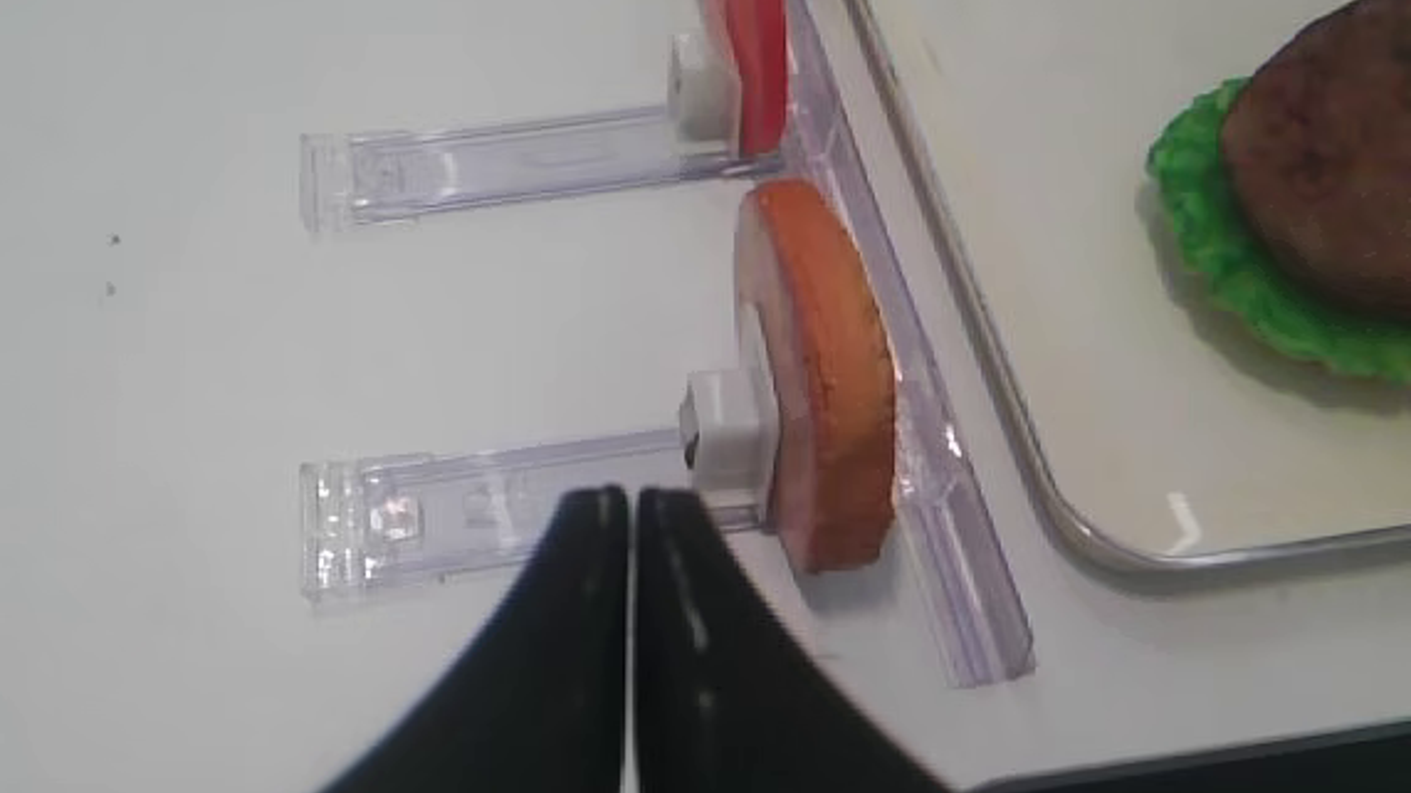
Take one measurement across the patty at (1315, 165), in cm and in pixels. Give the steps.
Real span ≈ 7.9 cm
Opposite edges: (1315, 23), (1315, 292)
Apparent span = 292 − 23 = 269 px
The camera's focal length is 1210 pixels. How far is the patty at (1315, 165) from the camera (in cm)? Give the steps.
Distance from the camera = focal length × real span ÷ apparent span = 1210 × 7.9 ÷ 269 = 35.5 cm
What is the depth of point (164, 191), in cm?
39.0
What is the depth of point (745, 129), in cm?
37.2
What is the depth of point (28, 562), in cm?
33.2
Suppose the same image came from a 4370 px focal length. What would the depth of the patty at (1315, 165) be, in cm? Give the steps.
Distance from the camera = focal length × real span ÷ apparent span = 4370 × 7.9 ÷ 269 = 128.3 cm
